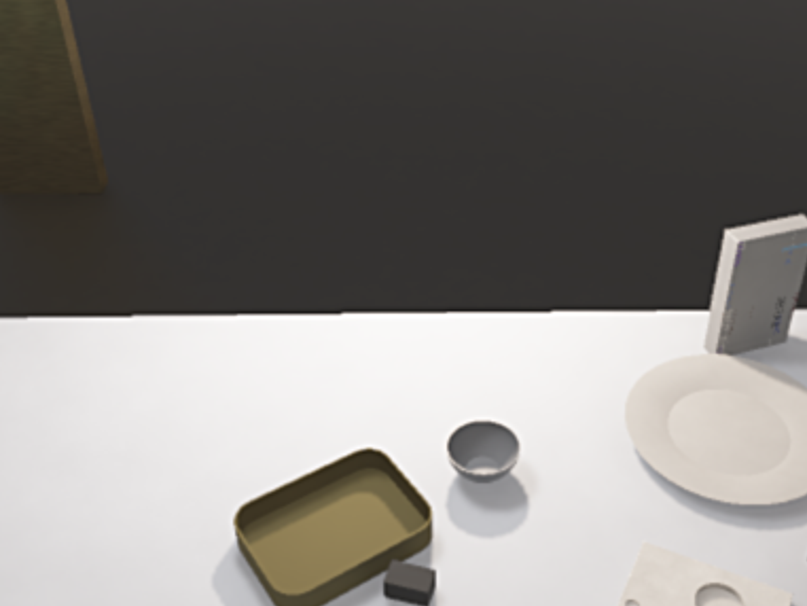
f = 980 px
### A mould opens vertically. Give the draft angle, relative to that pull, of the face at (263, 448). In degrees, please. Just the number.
90

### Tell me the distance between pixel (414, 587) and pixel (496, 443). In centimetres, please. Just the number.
20.9

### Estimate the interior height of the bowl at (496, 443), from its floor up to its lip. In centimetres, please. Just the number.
3.5

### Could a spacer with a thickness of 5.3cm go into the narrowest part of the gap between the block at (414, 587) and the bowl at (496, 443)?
yes

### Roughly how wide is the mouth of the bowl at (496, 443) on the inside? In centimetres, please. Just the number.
7.7

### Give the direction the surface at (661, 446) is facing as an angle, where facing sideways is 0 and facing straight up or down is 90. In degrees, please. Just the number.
76

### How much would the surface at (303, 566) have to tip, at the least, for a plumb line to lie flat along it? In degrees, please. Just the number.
90

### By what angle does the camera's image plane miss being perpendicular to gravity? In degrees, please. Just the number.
53

